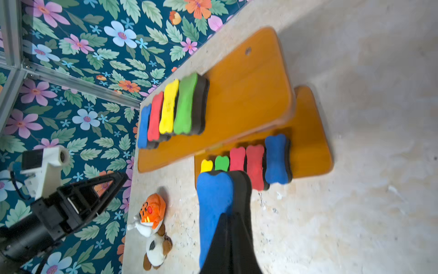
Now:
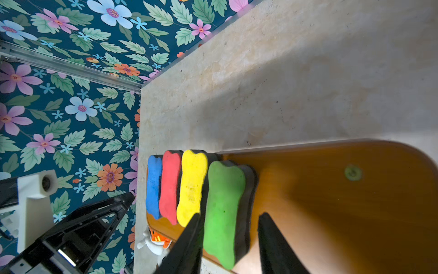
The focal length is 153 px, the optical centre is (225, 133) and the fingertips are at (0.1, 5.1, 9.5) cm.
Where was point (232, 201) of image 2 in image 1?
[190, 90]
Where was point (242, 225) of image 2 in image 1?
[198, 108]
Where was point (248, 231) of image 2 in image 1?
[204, 116]
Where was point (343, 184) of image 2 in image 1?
[245, 58]
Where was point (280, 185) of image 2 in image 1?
[218, 78]
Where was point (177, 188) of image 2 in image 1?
[160, 112]
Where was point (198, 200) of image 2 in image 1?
[172, 107]
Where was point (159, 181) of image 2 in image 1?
[148, 118]
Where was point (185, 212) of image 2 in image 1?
[165, 121]
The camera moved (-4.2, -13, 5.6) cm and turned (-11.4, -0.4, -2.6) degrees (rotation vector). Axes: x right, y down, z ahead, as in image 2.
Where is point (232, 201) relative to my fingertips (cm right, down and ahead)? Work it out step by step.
Same point in image 1: (190, 90)
Lens distortion: small
With the camera's turn undone = (190, 90) rotated by (11.4, 0.4, 2.6) degrees = (191, 53)
Parallax in y = 53 − 201 = -148 px
Pixels from centre = 53 − 133 = -80 px
Depth = (focal length × move down − pixels from centre × move ahead) ÷ parallax = (153 × (-13) − (-80) × 5.6) ÷ (-148) = (-1989 − (-448)) ÷ (-148) = -1541 ÷ (-148) = 10.4 cm
Right of the camera ≈ 0.5 cm
Down from the camera ≈ 4.3 cm
Offset = (right, down, depth) − fingertips = (0.5, 4.3, 10.4) − (0.1, 5.1, 9.5) = (0.4, -0.8, 0.9) cm
Between the fingers? maybe
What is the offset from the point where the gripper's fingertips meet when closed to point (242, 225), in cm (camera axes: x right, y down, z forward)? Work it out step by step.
Same point in image 1: (198, 108)
Lens distortion: small
With the camera's turn undone = (198, 108) rotated by (11.4, 0.4, 2.6) degrees = (200, 74)
Parallax in y = 74 − 225 = -151 px
Pixels from centre = 74 − 133 = -59 px
Depth = (focal length × move down − pixels from centre × move ahead) ÷ parallax = (153 × (-13) − (-59) × 5.6) ÷ (-151) = (-1989 − (-330.4)) ÷ (-151) = -1658.6 ÷ (-151) = 11.0 cm
Right of the camera ≈ 1.2 cm
Down from the camera ≈ 6.2 cm
Offset = (right, down, depth) − fingertips = (1.2, 6.2, 11.0) − (0.1, 5.1, 9.5) = (1.1, 1.1, 1.5) cm
Between the fingers? maybe
